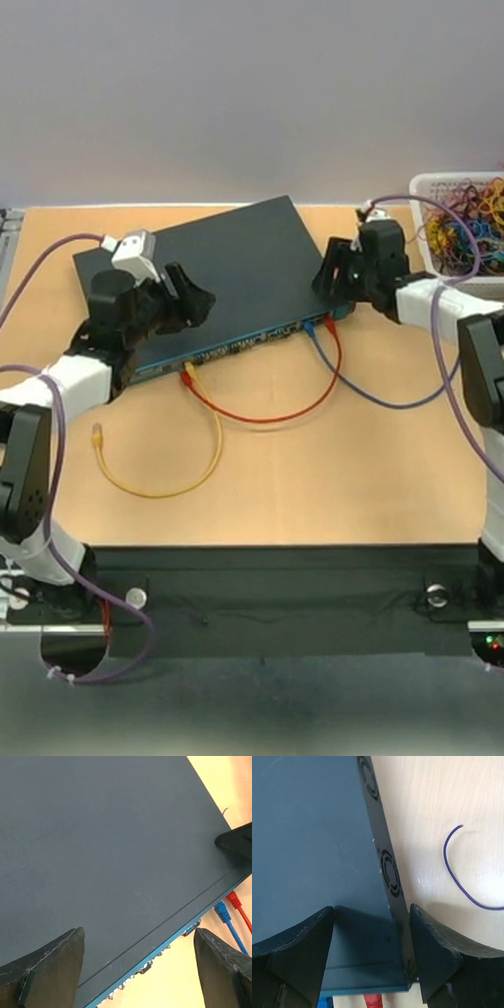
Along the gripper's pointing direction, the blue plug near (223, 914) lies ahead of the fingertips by 0.121 m.
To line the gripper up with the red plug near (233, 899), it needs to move 0.120 m right.
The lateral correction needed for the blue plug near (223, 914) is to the right.
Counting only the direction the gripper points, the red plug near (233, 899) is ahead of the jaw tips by 0.156 m.
